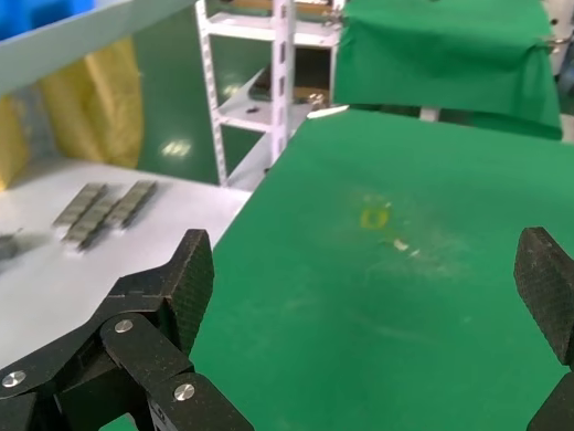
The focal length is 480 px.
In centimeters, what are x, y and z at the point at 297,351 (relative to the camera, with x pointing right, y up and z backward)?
(1.1, -12.5, -44.2)

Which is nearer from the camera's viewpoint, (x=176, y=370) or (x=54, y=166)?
(x=176, y=370)

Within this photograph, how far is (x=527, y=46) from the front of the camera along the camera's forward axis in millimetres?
1256

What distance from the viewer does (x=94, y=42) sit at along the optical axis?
31.5cm

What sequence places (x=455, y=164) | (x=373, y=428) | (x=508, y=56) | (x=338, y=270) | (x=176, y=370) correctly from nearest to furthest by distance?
(x=176, y=370)
(x=373, y=428)
(x=338, y=270)
(x=455, y=164)
(x=508, y=56)

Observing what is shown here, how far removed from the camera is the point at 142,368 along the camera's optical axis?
97 millimetres

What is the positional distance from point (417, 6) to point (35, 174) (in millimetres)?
1174

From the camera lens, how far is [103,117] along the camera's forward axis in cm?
87.8

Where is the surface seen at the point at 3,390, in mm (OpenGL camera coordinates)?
(-53, -33, -95)

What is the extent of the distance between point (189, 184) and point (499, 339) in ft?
1.887

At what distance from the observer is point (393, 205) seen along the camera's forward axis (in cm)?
61.6

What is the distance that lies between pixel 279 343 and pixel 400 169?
0.341 m

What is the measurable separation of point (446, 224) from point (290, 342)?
26.1 cm

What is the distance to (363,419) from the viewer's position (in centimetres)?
39.1

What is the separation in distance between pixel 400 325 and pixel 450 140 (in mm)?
395

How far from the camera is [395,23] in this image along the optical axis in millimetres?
1333

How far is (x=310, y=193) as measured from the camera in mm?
634

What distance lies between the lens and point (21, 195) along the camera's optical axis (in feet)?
2.676

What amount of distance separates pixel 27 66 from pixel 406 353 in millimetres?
369

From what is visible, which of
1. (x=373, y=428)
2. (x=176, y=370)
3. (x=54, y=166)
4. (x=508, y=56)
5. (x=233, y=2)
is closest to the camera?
(x=176, y=370)

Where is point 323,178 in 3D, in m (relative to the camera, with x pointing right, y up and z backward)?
(0.053, 0.051, -0.662)

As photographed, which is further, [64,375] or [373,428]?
[373,428]
